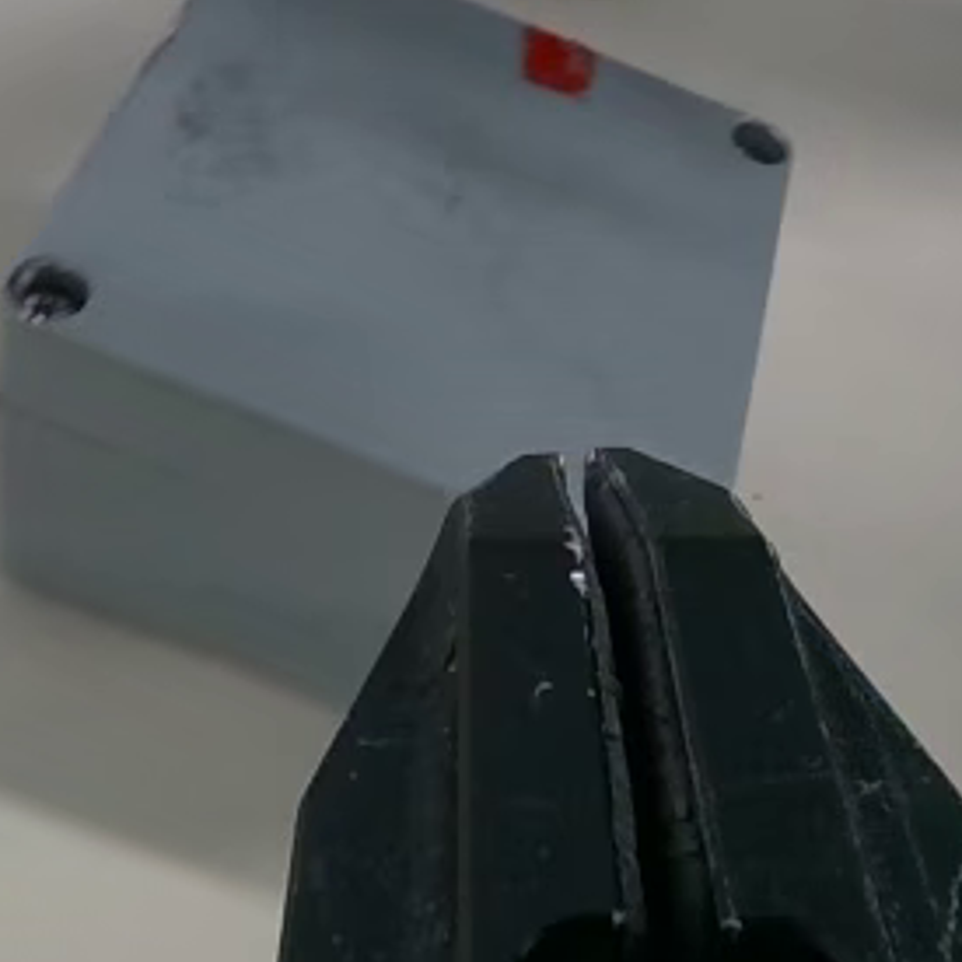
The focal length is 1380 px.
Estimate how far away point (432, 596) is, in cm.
7.7
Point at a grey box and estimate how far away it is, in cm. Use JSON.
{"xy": [348, 267], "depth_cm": 13.3}
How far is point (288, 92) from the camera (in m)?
0.145
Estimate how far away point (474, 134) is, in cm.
14.9
